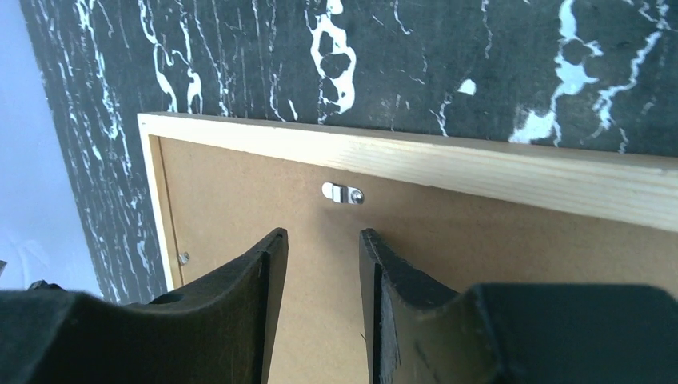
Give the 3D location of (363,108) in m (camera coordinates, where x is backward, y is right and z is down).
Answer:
(-0.151, 0.010, -0.038)

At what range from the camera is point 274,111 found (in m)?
0.190

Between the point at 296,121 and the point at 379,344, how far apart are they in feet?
0.404

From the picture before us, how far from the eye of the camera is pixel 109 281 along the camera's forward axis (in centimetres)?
53.0

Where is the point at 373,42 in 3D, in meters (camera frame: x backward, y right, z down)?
(-0.141, 0.014, -0.063)

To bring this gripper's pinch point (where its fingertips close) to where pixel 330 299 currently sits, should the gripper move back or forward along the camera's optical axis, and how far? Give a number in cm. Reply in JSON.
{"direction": "forward", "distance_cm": 4.0}

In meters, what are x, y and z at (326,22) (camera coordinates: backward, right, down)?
(-0.154, -0.006, -0.077)

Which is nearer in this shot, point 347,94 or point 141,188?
point 347,94

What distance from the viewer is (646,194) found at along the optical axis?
0.087 meters

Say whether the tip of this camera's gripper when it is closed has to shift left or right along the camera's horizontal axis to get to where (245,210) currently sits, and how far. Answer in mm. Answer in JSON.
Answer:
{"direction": "left", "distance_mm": 51}

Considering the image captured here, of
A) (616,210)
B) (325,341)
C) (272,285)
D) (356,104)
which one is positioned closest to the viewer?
(616,210)

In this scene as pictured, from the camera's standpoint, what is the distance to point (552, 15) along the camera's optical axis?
0.101 metres

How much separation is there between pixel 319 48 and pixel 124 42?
23.0 cm

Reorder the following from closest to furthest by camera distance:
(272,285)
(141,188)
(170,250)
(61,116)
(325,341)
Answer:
(272,285) → (325,341) → (170,250) → (141,188) → (61,116)

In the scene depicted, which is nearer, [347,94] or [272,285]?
[272,285]

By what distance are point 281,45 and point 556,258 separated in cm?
15.3

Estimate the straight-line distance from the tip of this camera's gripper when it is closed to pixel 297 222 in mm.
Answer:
41

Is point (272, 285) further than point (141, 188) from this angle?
No

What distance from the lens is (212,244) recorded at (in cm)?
25.4

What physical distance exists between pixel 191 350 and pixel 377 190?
105 millimetres

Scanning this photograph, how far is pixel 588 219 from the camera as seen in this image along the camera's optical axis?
101 mm

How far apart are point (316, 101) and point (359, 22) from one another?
0.041m

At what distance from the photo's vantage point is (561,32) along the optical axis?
0.329ft

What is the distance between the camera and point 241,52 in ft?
0.645

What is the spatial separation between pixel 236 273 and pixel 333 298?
104 mm

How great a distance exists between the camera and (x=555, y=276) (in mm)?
112

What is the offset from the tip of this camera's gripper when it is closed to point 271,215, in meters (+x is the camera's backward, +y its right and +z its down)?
(-0.051, -0.031, -0.006)
